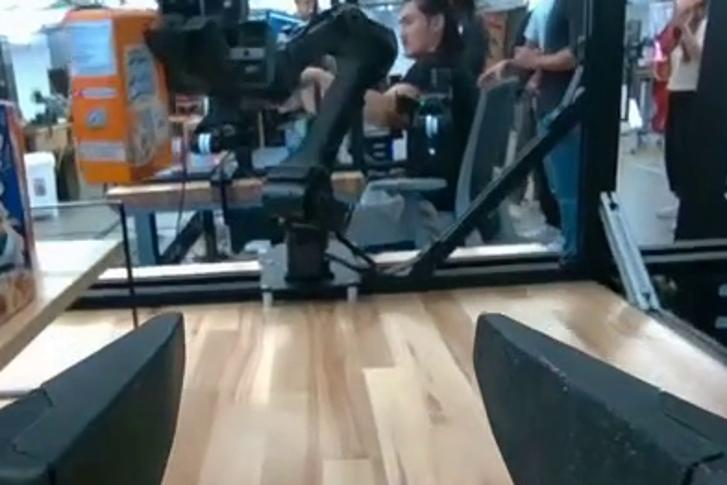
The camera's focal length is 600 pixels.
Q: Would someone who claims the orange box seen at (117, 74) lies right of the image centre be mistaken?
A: Yes
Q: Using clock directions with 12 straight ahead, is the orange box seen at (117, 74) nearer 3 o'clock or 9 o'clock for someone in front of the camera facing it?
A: 3 o'clock
